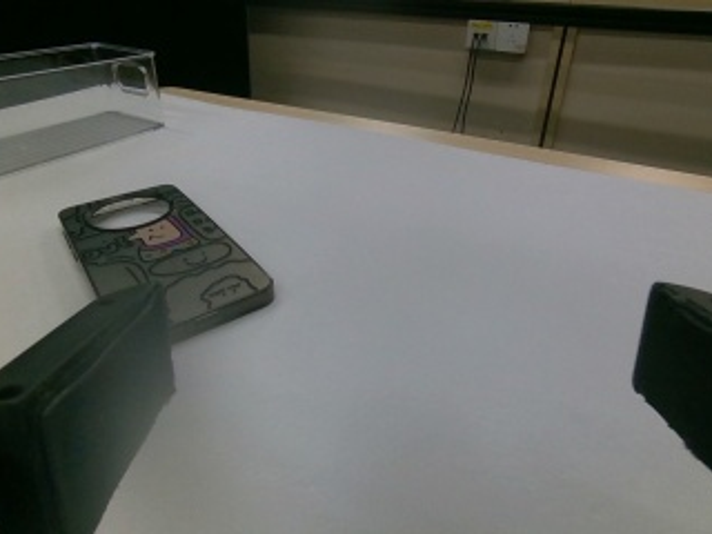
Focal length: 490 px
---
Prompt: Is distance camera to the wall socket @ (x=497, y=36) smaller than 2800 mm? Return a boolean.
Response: True

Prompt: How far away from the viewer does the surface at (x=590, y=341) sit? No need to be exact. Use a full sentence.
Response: The surface at (x=590, y=341) lies at roughly 225 mm from the camera.

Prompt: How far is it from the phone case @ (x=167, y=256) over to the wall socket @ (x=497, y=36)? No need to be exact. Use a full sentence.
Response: The real-world distance between the phone case @ (x=167, y=256) and the wall socket @ (x=497, y=36) is approximately 1382 mm.

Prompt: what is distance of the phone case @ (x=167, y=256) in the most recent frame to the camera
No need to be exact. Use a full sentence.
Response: Relative to the camera, the phone case @ (x=167, y=256) in the most recent frame sits at a depth of 267 mm.

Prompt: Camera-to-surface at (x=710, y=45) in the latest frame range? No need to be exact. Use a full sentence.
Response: As far as I can tell, the surface at (x=710, y=45) in the latest frame is 1209 mm from the camera.

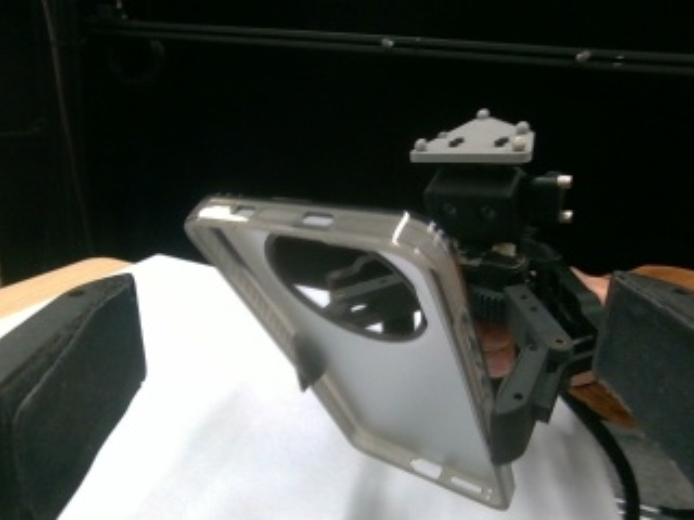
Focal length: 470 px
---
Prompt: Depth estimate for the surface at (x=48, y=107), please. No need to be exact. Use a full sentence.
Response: The camera is separated from the surface at (x=48, y=107) by 1238 mm.

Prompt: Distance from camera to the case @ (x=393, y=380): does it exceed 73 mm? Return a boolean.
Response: True

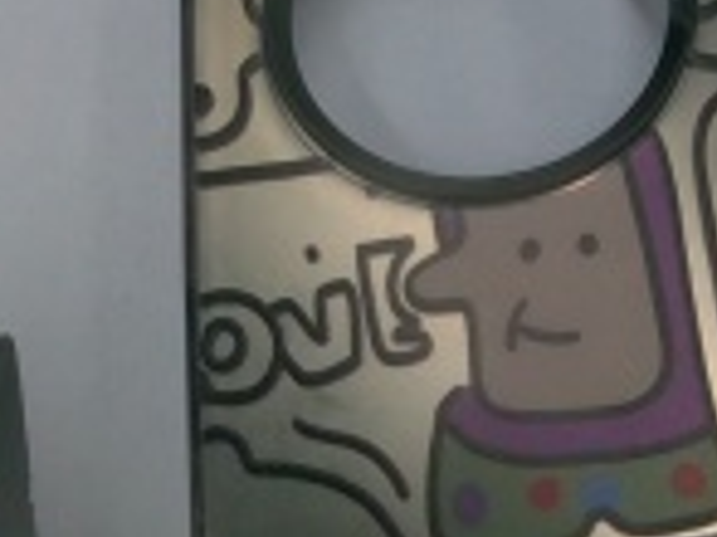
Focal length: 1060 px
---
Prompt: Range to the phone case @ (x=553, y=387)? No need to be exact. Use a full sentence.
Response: In camera coordinates, the phone case @ (x=553, y=387) has a depth of 118 mm.

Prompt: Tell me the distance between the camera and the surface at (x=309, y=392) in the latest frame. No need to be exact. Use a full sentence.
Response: The surface at (x=309, y=392) in the latest frame is at a depth of 123 mm.

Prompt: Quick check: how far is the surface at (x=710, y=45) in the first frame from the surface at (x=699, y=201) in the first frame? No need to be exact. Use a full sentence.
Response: The vector from the surface at (x=710, y=45) in the first frame to the surface at (x=699, y=201) in the first frame has a length of 1187 mm.

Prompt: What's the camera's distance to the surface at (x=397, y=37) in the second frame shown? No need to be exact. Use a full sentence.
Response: The surface at (x=397, y=37) in the second frame shown appears at a camera distance of 1135 mm.

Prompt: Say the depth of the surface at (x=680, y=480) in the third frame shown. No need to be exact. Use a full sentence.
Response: Measured from the camera, the surface at (x=680, y=480) in the third frame shown is 113 mm away.

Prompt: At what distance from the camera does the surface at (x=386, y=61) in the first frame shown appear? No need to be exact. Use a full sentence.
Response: The distance from the camera to the surface at (x=386, y=61) in the first frame shown is 1553 mm.

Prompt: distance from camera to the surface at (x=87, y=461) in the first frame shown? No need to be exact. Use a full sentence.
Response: The distance from the camera to the surface at (x=87, y=461) in the first frame shown is 64 mm.

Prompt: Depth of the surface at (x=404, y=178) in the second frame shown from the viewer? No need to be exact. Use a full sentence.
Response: The scene depth at the surface at (x=404, y=178) in the second frame shown is 1231 mm.

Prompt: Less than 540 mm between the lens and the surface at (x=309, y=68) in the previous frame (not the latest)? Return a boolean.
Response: False

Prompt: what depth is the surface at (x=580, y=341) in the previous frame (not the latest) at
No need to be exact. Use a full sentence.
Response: The distance between the lens and the surface at (x=580, y=341) in the previous frame (not the latest) is 181 mm.

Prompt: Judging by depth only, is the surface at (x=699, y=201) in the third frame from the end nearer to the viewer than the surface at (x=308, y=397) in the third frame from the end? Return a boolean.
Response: False

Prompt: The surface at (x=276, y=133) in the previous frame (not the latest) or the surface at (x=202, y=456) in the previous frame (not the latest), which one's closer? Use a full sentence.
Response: Between the surface at (x=276, y=133) in the previous frame (not the latest) and the surface at (x=202, y=456) in the previous frame (not the latest), the nearer to the camera turns out to be the surface at (x=202, y=456) in the previous frame (not the latest).

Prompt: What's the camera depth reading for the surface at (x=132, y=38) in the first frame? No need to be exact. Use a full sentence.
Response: The surface at (x=132, y=38) in the first frame has a depth from the camera of 1162 mm.

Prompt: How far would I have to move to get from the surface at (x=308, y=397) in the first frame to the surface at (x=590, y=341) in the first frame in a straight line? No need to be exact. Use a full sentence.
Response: The estimated distance from the surface at (x=590, y=341) in the first frame to the surface at (x=308, y=397) in the first frame is 133 mm.

